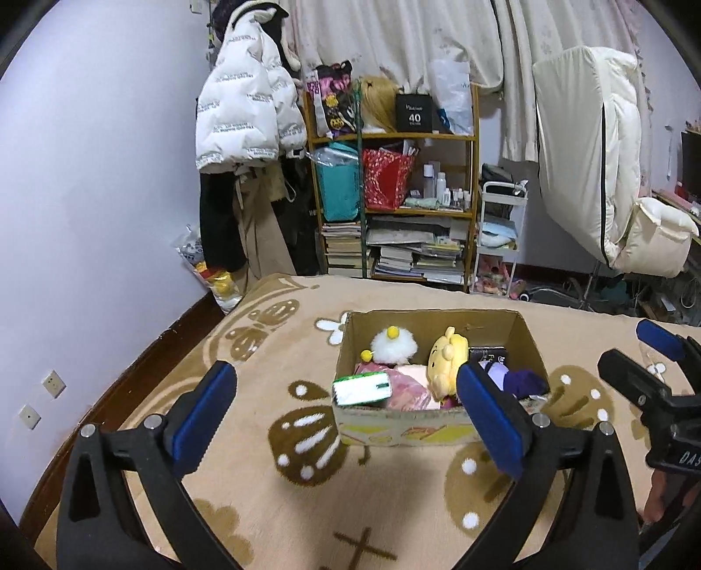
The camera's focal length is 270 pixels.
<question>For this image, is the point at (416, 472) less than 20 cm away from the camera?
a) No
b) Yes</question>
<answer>a</answer>
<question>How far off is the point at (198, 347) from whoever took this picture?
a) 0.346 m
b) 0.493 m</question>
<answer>b</answer>
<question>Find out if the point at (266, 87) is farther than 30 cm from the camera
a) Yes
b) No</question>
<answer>a</answer>
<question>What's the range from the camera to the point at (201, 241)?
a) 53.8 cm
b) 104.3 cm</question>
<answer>b</answer>
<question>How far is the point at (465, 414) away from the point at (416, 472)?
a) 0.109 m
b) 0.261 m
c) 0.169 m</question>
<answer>a</answer>
